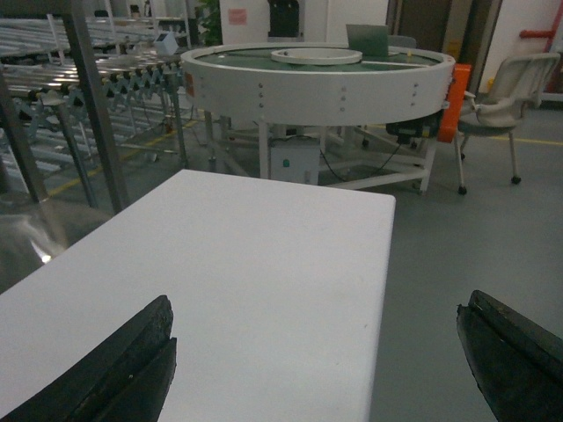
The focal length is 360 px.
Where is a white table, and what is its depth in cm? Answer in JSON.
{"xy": [254, 264], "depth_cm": 53.3}
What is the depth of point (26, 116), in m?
1.474
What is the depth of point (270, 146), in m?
1.801
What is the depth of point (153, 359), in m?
0.088
